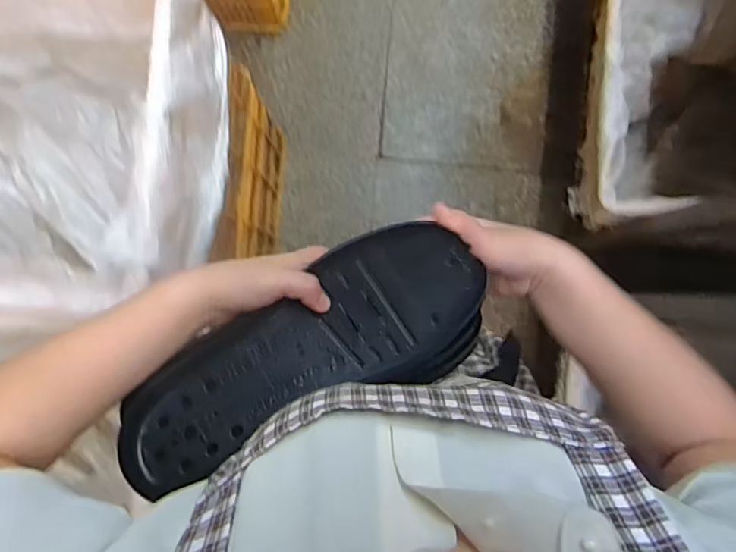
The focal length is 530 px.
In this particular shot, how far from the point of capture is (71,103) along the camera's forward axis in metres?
0.968

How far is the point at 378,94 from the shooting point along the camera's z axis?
1427mm

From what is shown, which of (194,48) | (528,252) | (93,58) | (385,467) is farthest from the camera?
(93,58)

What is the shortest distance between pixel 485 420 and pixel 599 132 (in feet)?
2.752

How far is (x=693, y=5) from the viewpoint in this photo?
954 mm

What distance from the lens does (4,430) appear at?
337 millimetres

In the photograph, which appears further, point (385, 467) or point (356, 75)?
point (356, 75)

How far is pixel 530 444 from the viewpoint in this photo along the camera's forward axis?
276mm

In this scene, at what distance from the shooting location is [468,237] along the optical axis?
1.300 feet

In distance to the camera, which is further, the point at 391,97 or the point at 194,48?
the point at 391,97

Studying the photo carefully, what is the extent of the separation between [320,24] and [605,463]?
143.4 cm

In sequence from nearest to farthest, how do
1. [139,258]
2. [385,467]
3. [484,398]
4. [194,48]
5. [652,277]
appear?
[385,467] < [484,398] < [139,258] < [194,48] < [652,277]

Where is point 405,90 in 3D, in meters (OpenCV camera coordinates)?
(0.102, -0.502, 1.435)

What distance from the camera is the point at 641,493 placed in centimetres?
25.4

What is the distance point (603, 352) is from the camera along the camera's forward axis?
0.412 meters

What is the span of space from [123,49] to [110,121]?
133 mm

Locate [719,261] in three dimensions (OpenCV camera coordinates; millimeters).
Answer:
(800, -34, 1206)

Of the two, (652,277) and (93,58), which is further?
(652,277)

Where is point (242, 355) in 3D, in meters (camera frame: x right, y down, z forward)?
(-0.102, 0.065, 0.429)

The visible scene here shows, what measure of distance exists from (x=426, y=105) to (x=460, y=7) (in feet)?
0.950

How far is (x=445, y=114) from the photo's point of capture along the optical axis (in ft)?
4.660

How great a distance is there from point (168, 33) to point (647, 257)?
118.8cm

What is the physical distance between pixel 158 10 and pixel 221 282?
16.55 inches
